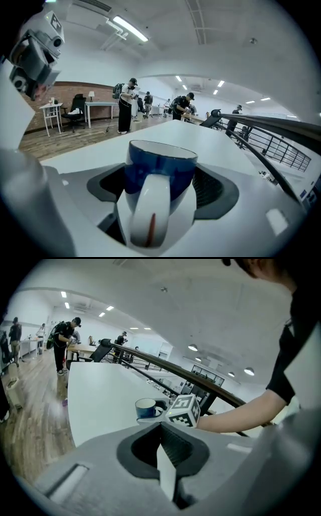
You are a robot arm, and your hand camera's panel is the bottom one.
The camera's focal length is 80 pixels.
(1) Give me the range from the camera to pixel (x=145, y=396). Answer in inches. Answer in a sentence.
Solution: The range from the camera to pixel (x=145, y=396) is 19.8 in.
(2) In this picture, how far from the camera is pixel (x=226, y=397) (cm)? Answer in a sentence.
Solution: The distance between the lens and pixel (x=226, y=397) is 44.2 cm.
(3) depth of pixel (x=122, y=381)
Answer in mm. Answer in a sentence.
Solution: The depth of pixel (x=122, y=381) is 563 mm.
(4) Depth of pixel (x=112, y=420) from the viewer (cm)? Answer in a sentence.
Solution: In this image, the depth of pixel (x=112, y=420) is roughly 25.2 cm.
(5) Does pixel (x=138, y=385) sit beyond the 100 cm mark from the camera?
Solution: no
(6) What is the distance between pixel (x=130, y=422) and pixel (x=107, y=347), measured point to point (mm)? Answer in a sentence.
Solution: Pixel (x=130, y=422) and pixel (x=107, y=347) are 1577 mm apart.
